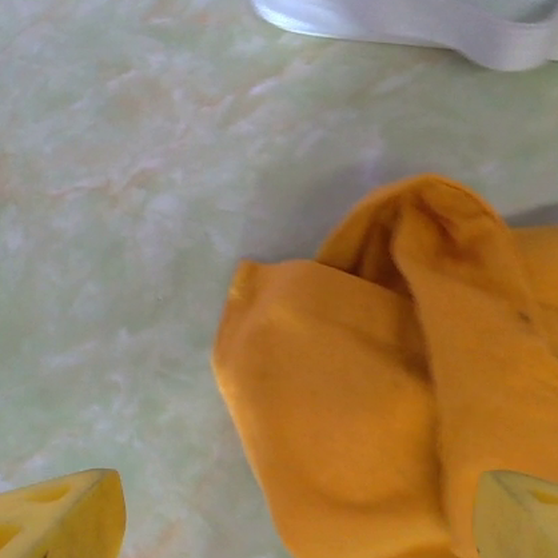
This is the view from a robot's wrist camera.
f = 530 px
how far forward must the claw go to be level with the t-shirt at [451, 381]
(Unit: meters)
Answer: 0.077 m
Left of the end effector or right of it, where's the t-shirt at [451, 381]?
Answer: right
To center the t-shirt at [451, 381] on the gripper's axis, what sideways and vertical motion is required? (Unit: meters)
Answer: 0.053 m to the right; 0.041 m down
